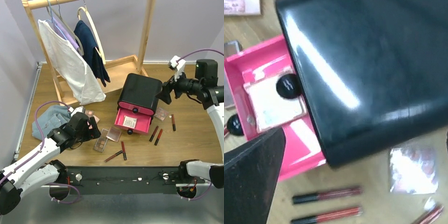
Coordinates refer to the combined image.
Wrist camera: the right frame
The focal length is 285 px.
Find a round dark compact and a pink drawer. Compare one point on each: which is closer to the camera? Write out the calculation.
Round dark compact: at (287, 86), depth ≈ 29.1 cm
Pink drawer: at (262, 102), depth ≈ 36.9 cm
Comparison: 29.1 < 36.9
Answer: round dark compact
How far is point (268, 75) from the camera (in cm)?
37.8
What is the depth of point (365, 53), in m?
0.28
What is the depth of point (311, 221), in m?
0.40
